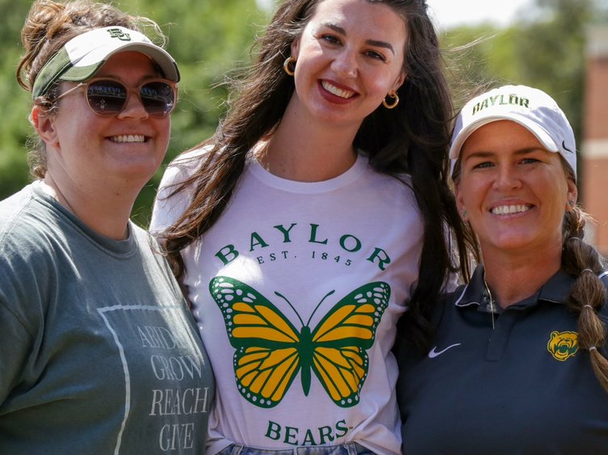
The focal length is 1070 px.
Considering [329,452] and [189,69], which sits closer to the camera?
[329,452]

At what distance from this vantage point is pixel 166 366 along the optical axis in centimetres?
268

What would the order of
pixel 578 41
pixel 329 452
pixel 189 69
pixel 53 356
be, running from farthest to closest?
pixel 578 41, pixel 189 69, pixel 329 452, pixel 53 356

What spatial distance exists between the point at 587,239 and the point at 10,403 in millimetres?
1775

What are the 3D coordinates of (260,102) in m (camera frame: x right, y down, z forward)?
(-0.14, -0.41, 3.48)

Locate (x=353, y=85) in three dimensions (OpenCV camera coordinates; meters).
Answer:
(0.15, -0.42, 3.15)

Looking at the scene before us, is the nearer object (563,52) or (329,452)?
(329,452)

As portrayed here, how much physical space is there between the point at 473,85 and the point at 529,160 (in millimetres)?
792

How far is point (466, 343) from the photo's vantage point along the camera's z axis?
2.93 m

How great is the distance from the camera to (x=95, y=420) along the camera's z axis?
246cm

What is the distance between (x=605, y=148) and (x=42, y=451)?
94.3 feet

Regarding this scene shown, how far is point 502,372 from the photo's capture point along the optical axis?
9.09 feet

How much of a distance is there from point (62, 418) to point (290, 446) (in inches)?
28.0

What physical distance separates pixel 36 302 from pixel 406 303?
1.20m

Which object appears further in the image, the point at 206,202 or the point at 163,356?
the point at 206,202

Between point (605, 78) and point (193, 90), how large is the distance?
37.7ft

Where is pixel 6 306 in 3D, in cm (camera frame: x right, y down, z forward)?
(-65, 17, 233)

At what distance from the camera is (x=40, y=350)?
242 centimetres

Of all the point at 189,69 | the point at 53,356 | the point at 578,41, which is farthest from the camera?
the point at 578,41

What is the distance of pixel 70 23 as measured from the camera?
2.82 meters

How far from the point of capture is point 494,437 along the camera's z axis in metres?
2.68

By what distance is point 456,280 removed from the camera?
3.36 meters

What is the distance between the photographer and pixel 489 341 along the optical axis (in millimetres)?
2872
